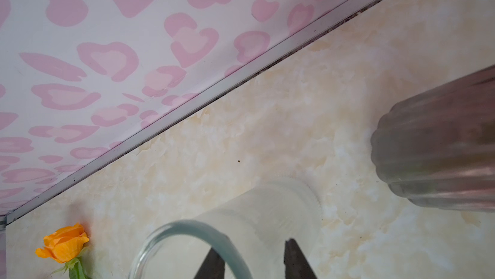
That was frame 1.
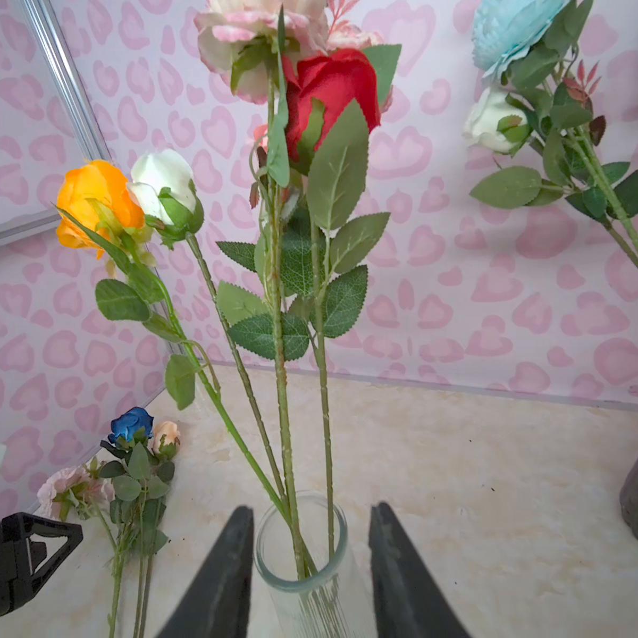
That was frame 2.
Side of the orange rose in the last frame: left.
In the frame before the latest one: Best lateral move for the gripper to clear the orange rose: right.
